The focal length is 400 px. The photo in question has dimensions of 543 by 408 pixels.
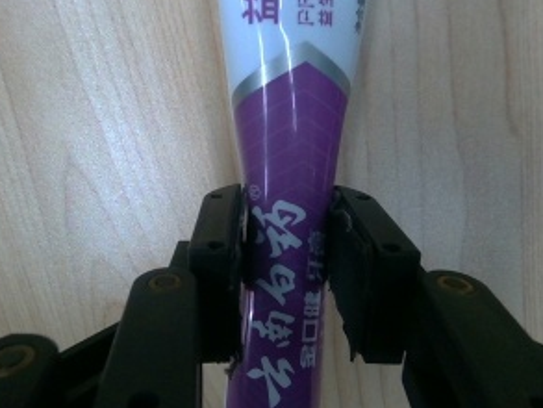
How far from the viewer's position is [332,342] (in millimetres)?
137

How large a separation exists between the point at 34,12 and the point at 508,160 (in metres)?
0.140

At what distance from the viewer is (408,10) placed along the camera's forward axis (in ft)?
0.360

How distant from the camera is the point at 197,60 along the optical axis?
0.109 m

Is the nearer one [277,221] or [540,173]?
[277,221]

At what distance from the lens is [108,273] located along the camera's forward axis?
0.124 meters

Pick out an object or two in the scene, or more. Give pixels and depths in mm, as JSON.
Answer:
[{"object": "purple-and-white tube", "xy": [290, 221], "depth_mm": 85}]

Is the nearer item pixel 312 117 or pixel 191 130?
pixel 312 117

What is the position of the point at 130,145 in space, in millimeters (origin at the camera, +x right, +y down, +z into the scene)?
(-41, -17, 114)

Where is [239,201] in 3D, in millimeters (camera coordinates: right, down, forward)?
(-7, -1, 91)

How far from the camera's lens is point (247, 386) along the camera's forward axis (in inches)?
3.47

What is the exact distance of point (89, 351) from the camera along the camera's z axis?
0.064 metres

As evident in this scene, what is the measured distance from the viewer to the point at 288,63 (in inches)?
3.08

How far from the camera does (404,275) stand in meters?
0.074

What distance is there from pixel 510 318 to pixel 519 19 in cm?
8.8

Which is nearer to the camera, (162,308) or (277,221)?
(162,308)

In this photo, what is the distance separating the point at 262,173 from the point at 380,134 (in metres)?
0.050

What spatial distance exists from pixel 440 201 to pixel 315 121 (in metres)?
0.063
